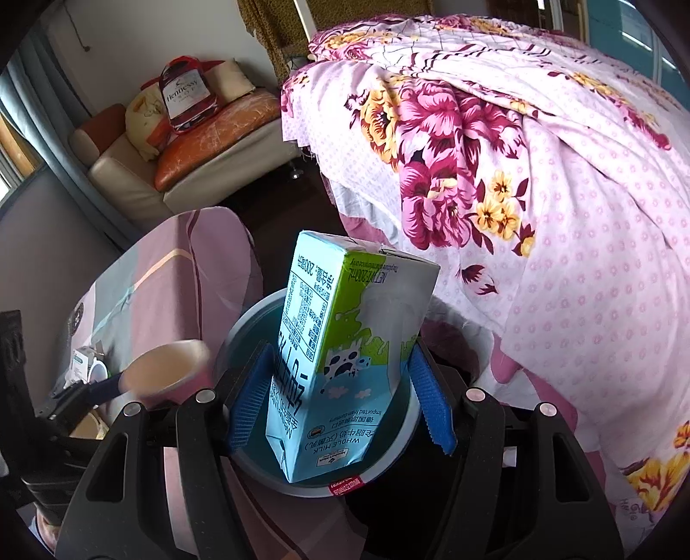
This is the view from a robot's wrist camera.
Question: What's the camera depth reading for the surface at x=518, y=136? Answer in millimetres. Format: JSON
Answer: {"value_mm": 164}

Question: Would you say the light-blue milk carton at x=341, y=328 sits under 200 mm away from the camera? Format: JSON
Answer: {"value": true}

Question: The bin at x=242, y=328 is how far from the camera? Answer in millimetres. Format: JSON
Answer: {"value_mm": 303}

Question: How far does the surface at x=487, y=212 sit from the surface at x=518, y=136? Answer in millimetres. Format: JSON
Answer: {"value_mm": 79}

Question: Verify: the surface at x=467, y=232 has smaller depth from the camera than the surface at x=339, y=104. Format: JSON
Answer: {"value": true}

